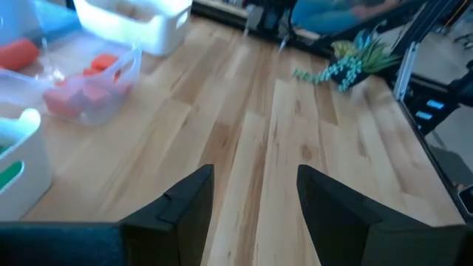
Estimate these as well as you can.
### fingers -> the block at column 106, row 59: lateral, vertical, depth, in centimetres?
Roughly 21.1 cm to the left, 4.1 cm up and 27.9 cm forward.

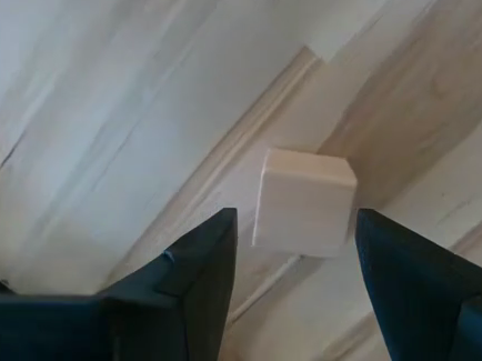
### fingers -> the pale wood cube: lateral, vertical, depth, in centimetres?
Roughly 0.2 cm to the right, 1.0 cm up and 1.1 cm forward.

